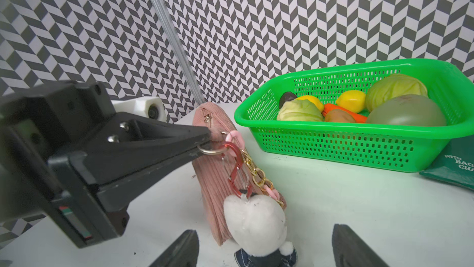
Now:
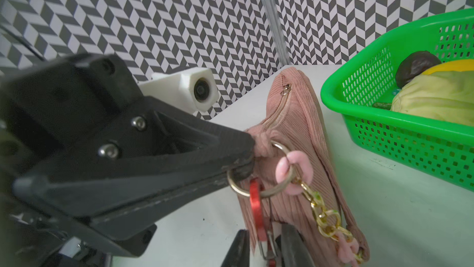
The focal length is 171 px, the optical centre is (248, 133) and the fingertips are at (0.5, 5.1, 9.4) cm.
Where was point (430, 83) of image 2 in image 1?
[289, 105]
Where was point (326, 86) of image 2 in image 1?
[237, 112]
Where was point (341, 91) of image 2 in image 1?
[247, 116]
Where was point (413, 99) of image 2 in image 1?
[284, 114]
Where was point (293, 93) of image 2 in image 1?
[215, 119]
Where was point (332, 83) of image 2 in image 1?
[241, 110]
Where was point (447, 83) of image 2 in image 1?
[296, 104]
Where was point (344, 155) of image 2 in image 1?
[258, 160]
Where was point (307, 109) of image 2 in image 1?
[228, 127]
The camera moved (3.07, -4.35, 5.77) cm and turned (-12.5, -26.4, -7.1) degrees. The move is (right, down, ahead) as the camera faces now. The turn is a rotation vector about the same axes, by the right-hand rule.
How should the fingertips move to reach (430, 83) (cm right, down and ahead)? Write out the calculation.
Match in image 1: (289, 105)
Lens distortion: small, but non-square pixels can throw off triangulation
Estimated depth ≈ 18.3 cm
Right of the camera ≈ 19.6 cm
Down from the camera ≈ -5.1 cm
From the fingertips = (right, down, depth) − fingertips = (19.6, -5.1, 18.3) − (0.5, 5.1, 9.4) = (19.1, -10.2, 8.9) cm
Is that point where the fingertips would close? no
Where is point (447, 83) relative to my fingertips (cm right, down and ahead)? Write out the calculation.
Match in image 1: (296, 104)
Lens distortion: small
Corrected for the turn = (296, 104) rotated by (12.5, 26.4, 7.1) degrees = (419, 62)
Shift in x = 419 − 447 = -28 px
Pixels from centre = 419 − 248 = 171 px
Depth = (focal length × move right − pixels from centre × move ahead) / shift = (171 × 3.07 − 171 × 5.77) / (-28) = (524.97 − 986.67) / (-28) = -461.7 / (-28) = 16.5 cm
Right of the camera ≈ 19.3 cm
Down from the camera ≈ -4.6 cm
From the fingertips = (right, down, depth) − fingertips = (19.3, -4.6, 16.5) − (0.5, 5.1, 9.4) = (18.8, -9.7, 7.1) cm
Is that point where the fingertips would close? no
